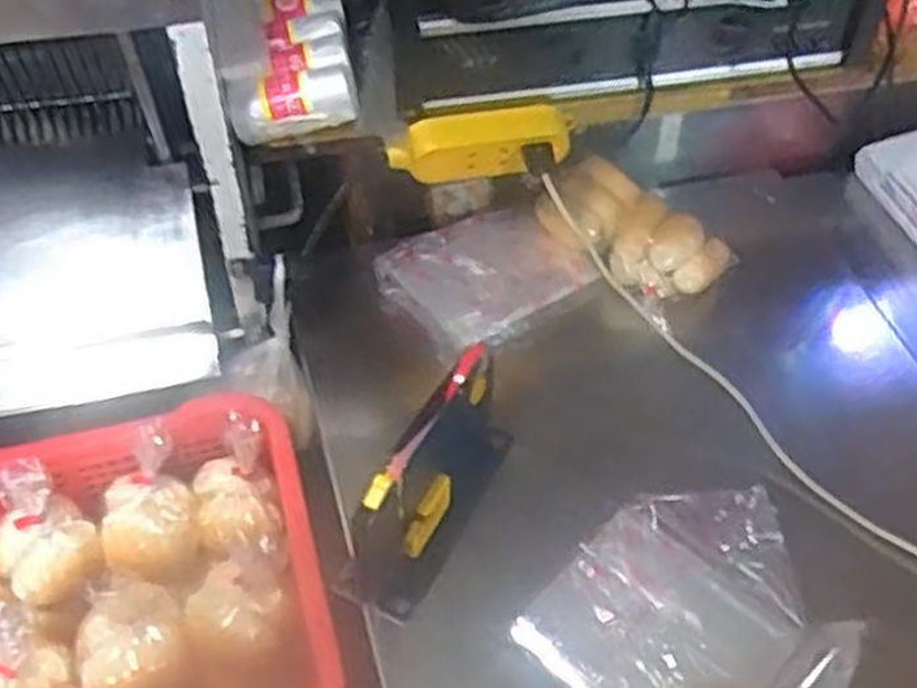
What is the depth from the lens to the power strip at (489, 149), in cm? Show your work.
Edges: (386, 155), (570, 134)
Real size parallel to the image plane: about 17.3 cm
Size in pixels = sqrt((570 - 386)^2 + (155 - 134)^2) = 185 px
Focal length: about 990 px
Depth = focal length * real size / size in pixels = 990 * 17.3 / 185 = 92.6 cm
